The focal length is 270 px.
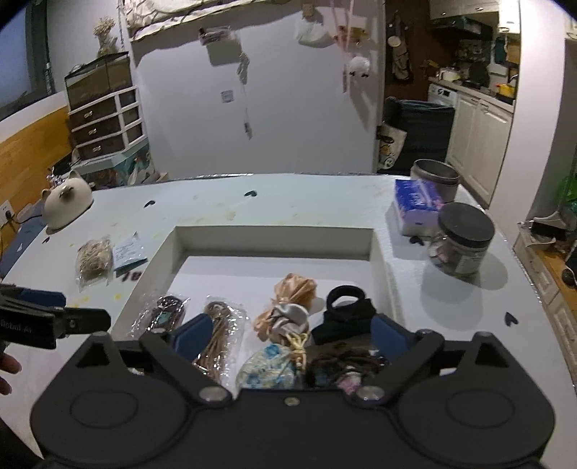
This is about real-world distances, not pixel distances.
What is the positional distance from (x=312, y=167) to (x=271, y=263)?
0.945 meters

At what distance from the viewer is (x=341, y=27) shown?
785 millimetres

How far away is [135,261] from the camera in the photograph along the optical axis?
1.386 feet

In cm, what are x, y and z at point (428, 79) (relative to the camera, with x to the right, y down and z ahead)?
(154.0, -194.0, 231.7)

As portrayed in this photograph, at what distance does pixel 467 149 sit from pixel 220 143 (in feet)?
6.629

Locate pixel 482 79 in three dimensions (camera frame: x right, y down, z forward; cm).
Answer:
(188.9, -170.7, 176.4)

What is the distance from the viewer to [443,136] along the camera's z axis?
1.106 metres

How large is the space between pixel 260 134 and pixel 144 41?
0.775 meters

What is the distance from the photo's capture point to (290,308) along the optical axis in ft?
0.965

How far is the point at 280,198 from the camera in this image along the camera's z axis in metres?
0.548

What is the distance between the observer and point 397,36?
2112mm

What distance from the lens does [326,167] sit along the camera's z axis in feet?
4.049

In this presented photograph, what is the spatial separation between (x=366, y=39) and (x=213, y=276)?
1071 millimetres

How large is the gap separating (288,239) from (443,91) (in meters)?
2.723

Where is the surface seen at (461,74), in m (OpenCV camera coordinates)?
(1.750, -1.834, 1.929)

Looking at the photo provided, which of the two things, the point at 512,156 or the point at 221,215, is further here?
the point at 512,156

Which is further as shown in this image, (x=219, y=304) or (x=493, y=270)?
(x=493, y=270)

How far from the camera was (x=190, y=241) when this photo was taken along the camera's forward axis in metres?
0.420

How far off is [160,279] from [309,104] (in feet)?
3.264

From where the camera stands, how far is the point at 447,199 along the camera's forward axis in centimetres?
49.0

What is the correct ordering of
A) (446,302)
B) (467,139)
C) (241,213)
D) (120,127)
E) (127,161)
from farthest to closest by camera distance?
(467,139)
(127,161)
(120,127)
(241,213)
(446,302)

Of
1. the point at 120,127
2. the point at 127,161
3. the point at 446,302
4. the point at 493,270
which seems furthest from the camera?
the point at 127,161

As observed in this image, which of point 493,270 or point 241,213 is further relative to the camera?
point 241,213
